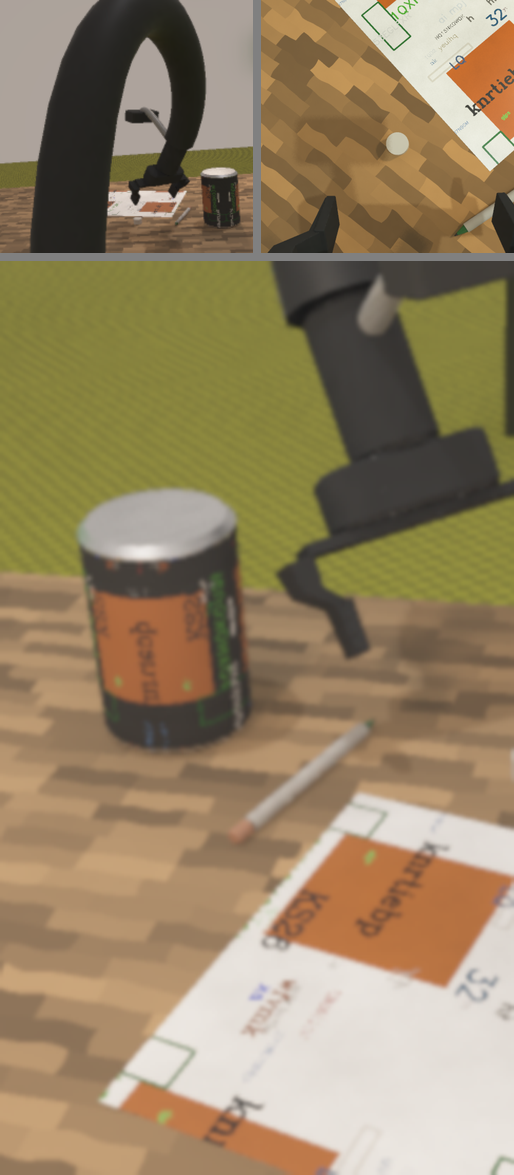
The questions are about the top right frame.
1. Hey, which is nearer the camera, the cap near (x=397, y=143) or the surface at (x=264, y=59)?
The cap near (x=397, y=143) is closer to the camera.
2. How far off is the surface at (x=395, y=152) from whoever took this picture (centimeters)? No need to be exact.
About 21 centimeters.
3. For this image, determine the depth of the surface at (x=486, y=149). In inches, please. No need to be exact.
Approximately 8 inches.
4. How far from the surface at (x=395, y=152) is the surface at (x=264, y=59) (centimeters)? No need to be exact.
Roughly 16 centimeters in a straight line.
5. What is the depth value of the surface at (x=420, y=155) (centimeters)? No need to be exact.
Roughly 22 centimeters from the viewpoint.
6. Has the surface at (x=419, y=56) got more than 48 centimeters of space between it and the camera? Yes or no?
no
